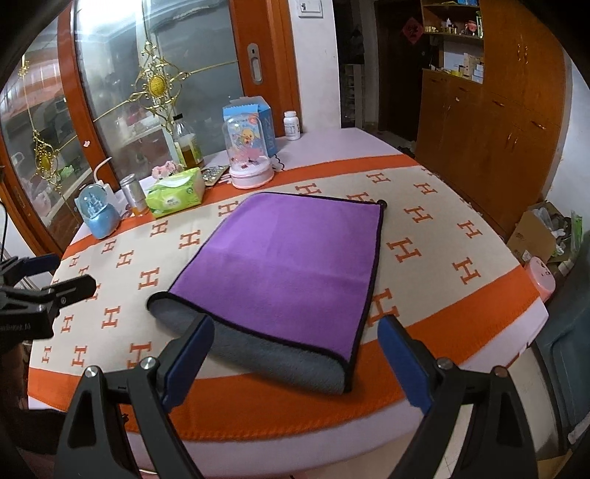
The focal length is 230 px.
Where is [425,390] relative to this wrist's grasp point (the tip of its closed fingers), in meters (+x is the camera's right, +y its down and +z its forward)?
(0.047, 0.014, -0.067)

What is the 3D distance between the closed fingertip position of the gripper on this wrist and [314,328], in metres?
0.143

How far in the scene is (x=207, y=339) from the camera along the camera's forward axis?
10.5cm

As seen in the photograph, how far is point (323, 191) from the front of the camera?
0.468 metres

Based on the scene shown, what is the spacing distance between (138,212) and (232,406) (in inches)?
20.94

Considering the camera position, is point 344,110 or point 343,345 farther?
point 344,110

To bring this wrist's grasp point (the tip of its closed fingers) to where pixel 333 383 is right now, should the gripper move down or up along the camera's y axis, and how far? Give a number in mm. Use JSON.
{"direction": "down", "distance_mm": 97}

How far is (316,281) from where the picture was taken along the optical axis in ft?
1.008

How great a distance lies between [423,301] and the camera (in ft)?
0.882

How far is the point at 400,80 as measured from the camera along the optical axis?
200.7 centimetres

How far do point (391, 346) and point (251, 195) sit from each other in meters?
0.436

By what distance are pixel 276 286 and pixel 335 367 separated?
0.453 feet

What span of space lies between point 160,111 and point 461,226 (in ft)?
3.146

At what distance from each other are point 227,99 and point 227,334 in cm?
77.9

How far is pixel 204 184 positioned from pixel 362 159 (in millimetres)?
427

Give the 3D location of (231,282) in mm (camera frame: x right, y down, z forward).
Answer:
(-93, 42, 318)

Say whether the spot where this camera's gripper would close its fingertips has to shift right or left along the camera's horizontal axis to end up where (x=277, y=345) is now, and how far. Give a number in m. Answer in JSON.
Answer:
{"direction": "left", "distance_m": 0.022}

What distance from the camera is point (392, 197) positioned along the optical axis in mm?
431

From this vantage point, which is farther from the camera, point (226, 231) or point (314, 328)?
point (226, 231)

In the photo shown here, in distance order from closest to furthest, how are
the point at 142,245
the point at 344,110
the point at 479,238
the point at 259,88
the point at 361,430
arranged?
the point at 361,430 < the point at 479,238 < the point at 142,245 < the point at 259,88 < the point at 344,110

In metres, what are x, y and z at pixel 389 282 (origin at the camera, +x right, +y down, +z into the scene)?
(0.132, 0.041, 0.297)

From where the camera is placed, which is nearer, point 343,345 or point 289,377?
point 289,377

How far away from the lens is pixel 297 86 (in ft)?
2.095

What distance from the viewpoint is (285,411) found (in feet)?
0.652

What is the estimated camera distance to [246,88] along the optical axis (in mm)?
621

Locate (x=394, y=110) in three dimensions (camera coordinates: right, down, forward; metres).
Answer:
(1.348, -1.966, 2.425)

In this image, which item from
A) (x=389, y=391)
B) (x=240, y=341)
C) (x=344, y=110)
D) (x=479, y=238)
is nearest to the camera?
(x=389, y=391)
